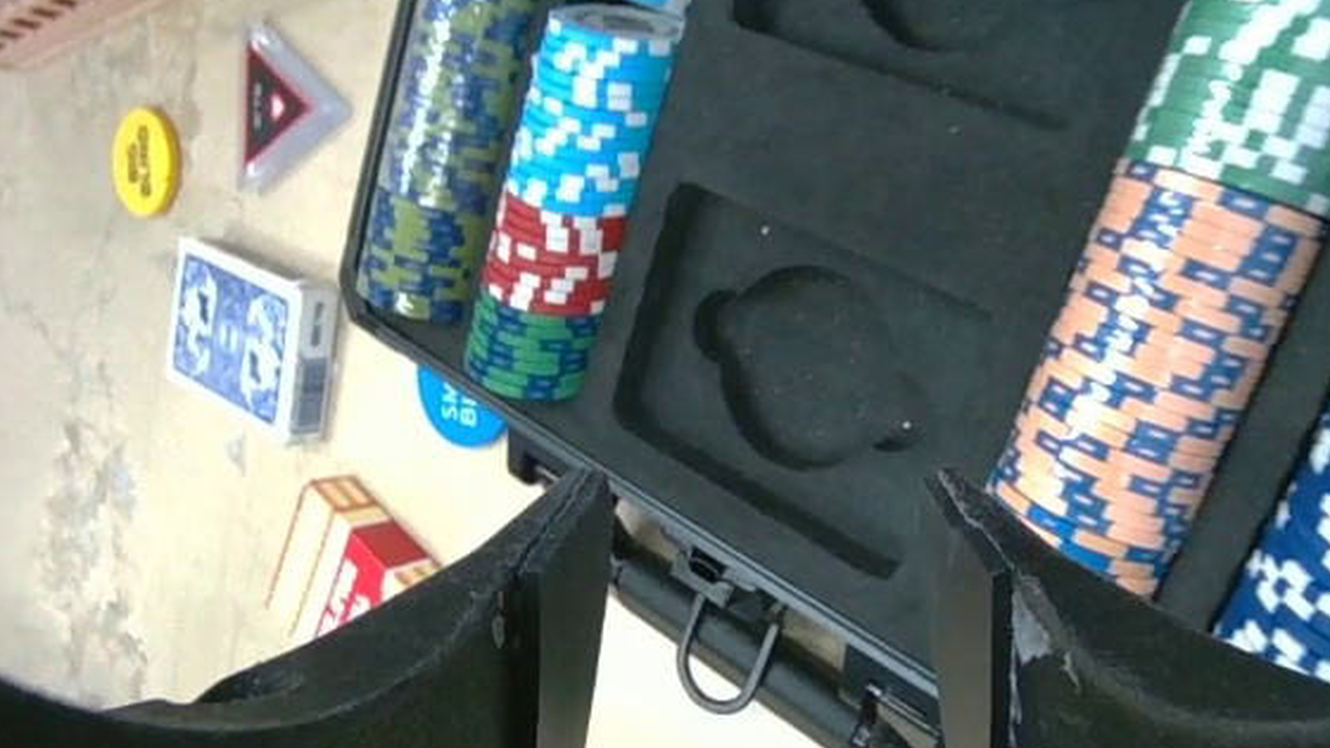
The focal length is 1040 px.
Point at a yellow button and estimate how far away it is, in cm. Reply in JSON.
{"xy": [143, 148], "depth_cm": 48.1}
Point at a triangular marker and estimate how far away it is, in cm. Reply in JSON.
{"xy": [298, 108], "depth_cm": 41.1}
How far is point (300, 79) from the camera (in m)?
0.412
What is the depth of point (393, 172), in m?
0.294
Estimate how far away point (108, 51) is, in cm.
50.3
